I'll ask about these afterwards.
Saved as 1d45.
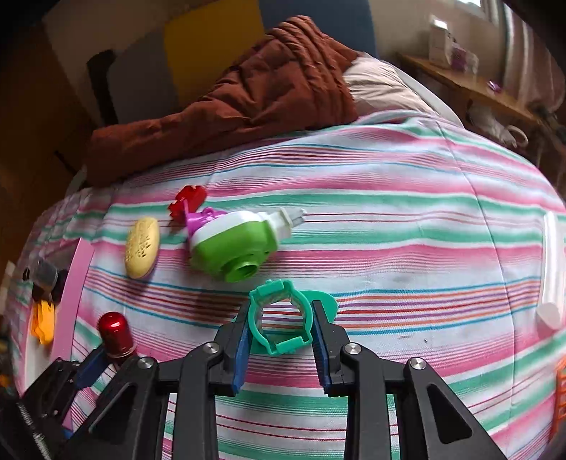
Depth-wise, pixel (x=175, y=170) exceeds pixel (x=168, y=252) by 8.4cm.
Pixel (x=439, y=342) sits 11.7cm from the camera.
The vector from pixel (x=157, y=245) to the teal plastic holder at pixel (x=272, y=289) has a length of 15.4cm.
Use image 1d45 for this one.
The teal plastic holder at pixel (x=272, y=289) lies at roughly 10.6cm from the camera.
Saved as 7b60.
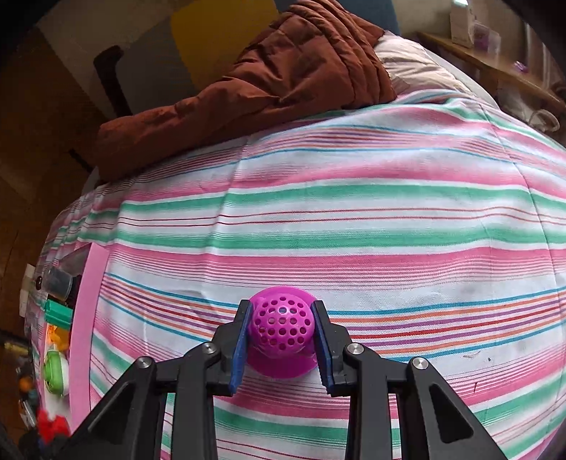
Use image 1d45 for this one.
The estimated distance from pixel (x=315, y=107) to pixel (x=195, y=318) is 29.3cm.
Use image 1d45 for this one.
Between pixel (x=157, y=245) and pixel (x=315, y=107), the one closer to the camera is pixel (x=157, y=245).
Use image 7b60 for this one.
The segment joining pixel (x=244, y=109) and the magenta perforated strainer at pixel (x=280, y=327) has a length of 23.5cm.
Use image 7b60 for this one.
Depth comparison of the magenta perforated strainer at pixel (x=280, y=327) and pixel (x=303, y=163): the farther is pixel (x=303, y=163).
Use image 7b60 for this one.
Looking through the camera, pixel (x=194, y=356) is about 6.6cm away.
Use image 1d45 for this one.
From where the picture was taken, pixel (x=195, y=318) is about 16.0cm away.
